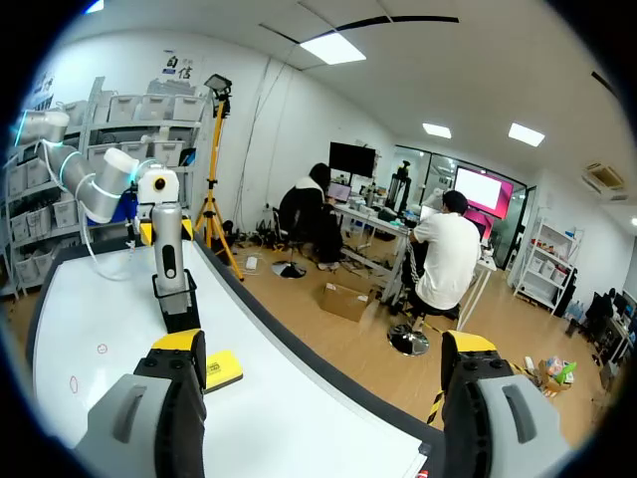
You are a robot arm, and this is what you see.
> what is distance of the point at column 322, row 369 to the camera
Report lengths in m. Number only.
0.32
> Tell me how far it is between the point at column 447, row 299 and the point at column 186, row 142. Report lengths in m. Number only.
2.58
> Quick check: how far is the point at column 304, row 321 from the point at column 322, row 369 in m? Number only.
1.28
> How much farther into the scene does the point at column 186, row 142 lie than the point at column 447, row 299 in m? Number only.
0.46
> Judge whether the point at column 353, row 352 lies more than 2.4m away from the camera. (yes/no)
no
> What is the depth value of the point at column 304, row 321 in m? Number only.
1.53
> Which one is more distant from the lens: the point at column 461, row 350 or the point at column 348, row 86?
point at column 348, row 86
